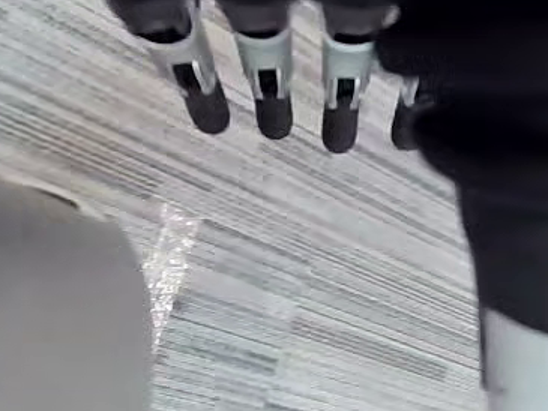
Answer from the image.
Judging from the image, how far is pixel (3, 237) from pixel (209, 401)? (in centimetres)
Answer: 43.8
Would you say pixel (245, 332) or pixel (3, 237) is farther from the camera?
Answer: pixel (245, 332)
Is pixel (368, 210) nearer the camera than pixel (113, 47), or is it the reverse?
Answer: pixel (113, 47)
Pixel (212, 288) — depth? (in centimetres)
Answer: 49.4
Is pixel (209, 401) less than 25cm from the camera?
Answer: No.
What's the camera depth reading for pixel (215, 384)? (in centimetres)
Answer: 48.6
